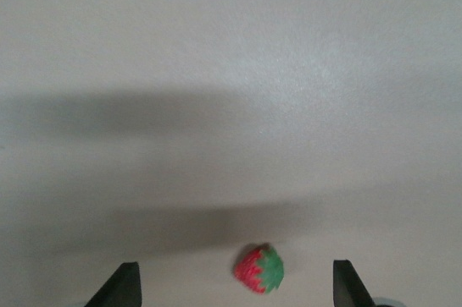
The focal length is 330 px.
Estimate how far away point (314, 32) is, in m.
0.223
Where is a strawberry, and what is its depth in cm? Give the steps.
Pixel: (259, 271)
Endpoints: (247, 287), (277, 254)
Apparent size = √((277 - 247)² + (287 - 254)²) = 45 px
Actual size ≈ 2.9 cm
Depth = focal length · actual size / apparent size = 330 · 2.9 / 45 = 21.3 cm
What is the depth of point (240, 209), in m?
0.238
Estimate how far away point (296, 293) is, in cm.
25.4
